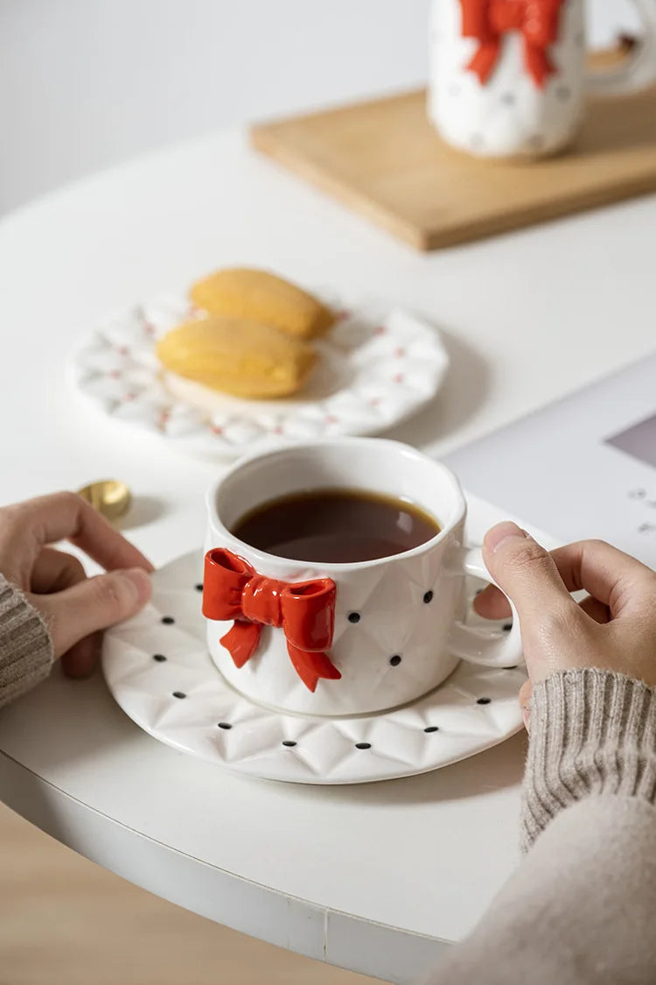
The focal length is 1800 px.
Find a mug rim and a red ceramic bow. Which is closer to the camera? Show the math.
Mug rim: pixel (314, 446), depth ≈ 69.1 cm
Red ceramic bow: pixel (274, 611), depth ≈ 62.8 cm
Compare the depths: 62.8 < 69.1
Answer: red ceramic bow
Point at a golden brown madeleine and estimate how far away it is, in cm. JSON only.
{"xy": [238, 355], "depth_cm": 83.3}
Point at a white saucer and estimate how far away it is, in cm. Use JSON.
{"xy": [274, 738], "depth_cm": 63.8}
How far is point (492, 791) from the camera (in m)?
0.642
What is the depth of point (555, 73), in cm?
103.3
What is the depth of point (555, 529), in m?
0.762
